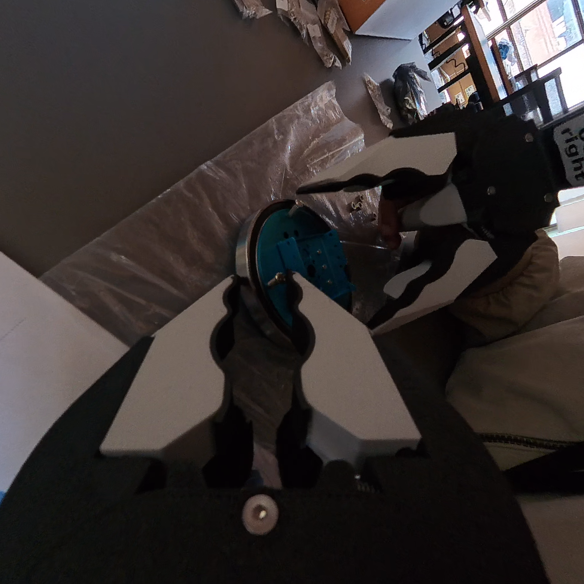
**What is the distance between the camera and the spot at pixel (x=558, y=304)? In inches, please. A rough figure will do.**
I'd say 13 inches.

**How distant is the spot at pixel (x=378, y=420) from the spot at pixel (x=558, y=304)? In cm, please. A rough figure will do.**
I get 36 centimeters.

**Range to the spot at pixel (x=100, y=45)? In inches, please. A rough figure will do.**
The spot at pixel (x=100, y=45) sits about 5 inches away.

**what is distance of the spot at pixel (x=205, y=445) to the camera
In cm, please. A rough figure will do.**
7 centimeters.

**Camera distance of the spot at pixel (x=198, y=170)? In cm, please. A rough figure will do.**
Maybe 16 centimeters.

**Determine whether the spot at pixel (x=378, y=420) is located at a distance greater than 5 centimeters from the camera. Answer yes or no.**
yes

